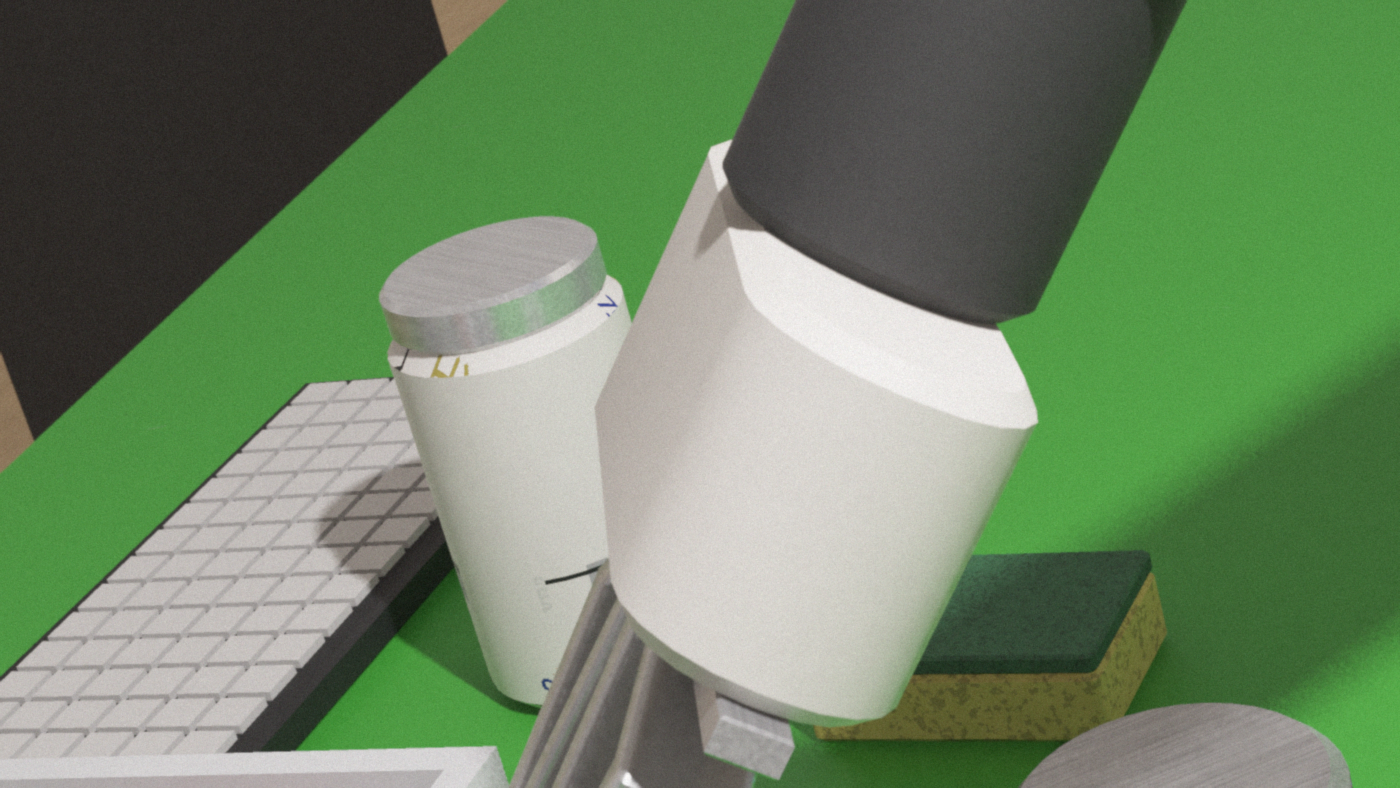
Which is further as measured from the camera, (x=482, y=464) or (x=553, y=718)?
(x=482, y=464)

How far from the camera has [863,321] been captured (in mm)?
404

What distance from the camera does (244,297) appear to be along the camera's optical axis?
1.36 m

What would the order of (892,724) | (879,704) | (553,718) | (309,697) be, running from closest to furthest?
(879,704) → (553,718) → (892,724) → (309,697)

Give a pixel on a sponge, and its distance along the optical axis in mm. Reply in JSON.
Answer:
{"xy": [1029, 651], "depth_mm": 843}

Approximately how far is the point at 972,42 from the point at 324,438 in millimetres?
753

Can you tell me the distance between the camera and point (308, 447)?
1139 millimetres

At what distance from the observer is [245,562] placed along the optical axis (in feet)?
3.47

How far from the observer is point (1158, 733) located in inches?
30.52

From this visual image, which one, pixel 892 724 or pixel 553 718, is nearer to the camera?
pixel 553 718

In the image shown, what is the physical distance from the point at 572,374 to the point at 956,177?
48.2 cm

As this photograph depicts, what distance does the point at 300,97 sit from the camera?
272.5 centimetres

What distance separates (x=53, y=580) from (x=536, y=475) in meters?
0.30

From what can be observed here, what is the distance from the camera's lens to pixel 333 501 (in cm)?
108.6

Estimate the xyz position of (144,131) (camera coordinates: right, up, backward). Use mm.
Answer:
(-445, 210, -2495)

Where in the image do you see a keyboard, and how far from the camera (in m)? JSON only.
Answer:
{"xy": [244, 595], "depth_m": 1.034}

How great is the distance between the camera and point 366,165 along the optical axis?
1.49 m

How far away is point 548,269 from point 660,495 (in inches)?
19.03

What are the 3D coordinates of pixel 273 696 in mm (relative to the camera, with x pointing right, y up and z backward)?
(-132, -94, -966)
